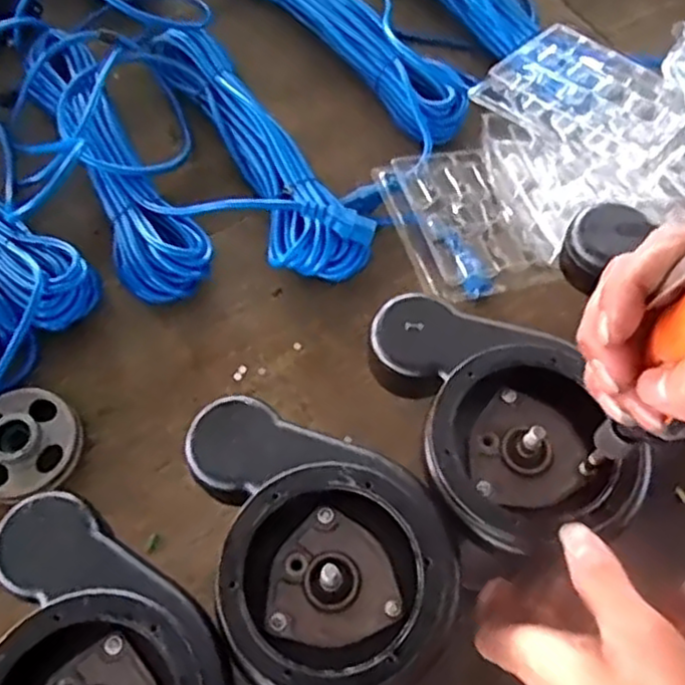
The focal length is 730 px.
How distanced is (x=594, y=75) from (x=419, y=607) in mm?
521

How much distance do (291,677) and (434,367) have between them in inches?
6.89

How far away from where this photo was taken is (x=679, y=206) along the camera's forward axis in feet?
2.001

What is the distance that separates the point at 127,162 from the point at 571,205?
400 millimetres

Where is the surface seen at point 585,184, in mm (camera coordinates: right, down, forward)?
(197, -129, 591)

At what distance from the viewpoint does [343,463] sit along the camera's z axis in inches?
14.81

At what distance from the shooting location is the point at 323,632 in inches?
14.16

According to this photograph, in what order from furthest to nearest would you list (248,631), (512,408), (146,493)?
(146,493)
(512,408)
(248,631)

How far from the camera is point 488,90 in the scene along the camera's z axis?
0.633 meters

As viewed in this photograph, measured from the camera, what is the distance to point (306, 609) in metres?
0.364

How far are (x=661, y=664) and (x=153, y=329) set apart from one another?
479mm

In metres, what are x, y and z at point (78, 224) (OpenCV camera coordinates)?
(-0.250, -0.112, 0.688)

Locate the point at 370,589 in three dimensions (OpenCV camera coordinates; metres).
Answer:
(0.014, 0.125, 0.369)

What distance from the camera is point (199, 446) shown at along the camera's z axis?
0.390m

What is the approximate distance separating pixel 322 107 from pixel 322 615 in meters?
0.559

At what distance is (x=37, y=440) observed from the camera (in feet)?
1.859

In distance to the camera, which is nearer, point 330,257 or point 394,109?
point 330,257

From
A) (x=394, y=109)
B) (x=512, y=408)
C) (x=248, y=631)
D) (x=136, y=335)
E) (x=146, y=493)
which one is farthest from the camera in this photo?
(x=394, y=109)

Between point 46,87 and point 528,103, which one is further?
point 46,87

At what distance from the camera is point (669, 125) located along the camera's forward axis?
0.646m

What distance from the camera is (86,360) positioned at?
62.4cm

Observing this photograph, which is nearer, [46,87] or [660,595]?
[660,595]

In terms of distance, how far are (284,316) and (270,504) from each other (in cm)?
29.4
